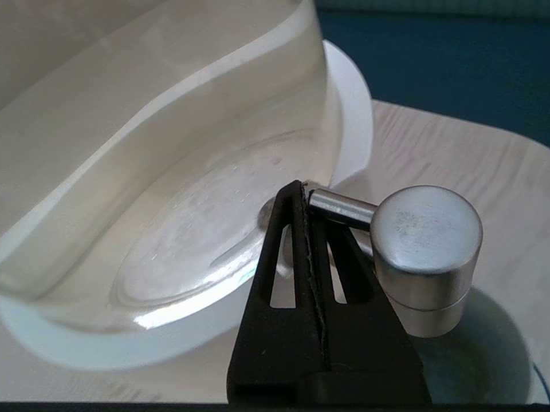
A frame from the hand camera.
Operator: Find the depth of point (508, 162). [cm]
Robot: It's 40.9cm away.
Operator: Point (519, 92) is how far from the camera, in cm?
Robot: 84.6cm or so.
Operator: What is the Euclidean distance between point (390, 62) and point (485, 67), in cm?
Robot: ~24.1cm
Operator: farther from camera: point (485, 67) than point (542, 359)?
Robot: yes
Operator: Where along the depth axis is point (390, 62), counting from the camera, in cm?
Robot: Looks like 105.3cm.
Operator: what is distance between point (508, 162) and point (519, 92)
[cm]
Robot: Roughly 56.8cm in a straight line.
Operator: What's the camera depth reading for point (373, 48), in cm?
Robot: 111.1cm.
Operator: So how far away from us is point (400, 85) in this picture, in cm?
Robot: 98.7cm from the camera.
